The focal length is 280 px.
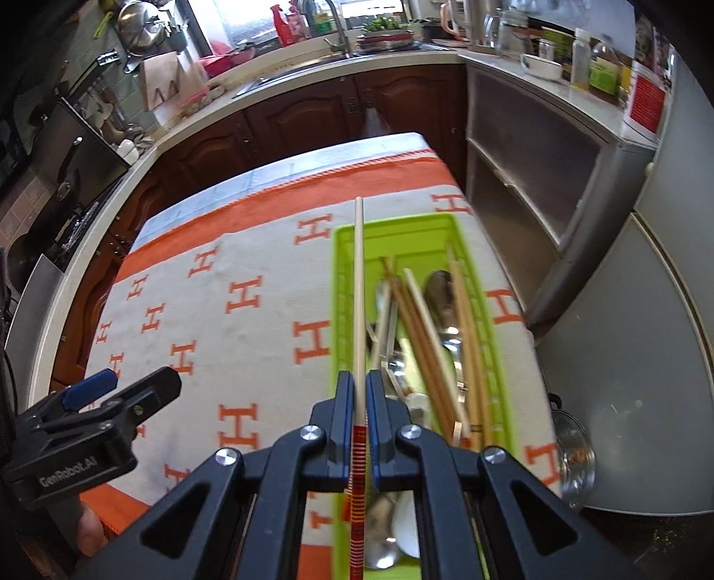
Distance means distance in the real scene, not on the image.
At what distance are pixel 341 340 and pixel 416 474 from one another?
0.148m

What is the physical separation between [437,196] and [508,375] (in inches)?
9.24

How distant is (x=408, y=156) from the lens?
1.254 feet

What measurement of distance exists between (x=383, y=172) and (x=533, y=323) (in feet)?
2.262

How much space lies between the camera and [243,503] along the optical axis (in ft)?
0.197

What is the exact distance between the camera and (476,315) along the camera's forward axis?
20.0 cm

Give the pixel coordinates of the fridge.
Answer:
(647,357)

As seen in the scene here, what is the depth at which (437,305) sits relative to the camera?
216mm

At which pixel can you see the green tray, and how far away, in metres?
[343, 285], 0.241 metres

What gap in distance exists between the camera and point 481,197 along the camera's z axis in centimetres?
89.3

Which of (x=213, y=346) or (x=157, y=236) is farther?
(x=157, y=236)

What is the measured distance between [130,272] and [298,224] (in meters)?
0.387

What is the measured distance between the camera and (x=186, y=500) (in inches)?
1.84

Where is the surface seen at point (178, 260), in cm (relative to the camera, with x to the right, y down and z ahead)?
(-29.3, -7.6, 37.0)

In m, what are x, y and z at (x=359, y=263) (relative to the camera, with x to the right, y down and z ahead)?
(0.001, -0.024, 0.150)

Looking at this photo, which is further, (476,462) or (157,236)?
(157,236)

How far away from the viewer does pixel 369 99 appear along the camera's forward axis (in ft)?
2.267

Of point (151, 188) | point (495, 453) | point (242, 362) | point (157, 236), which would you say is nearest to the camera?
point (495, 453)

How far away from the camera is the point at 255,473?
2.55 inches

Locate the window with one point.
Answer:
(268,26)
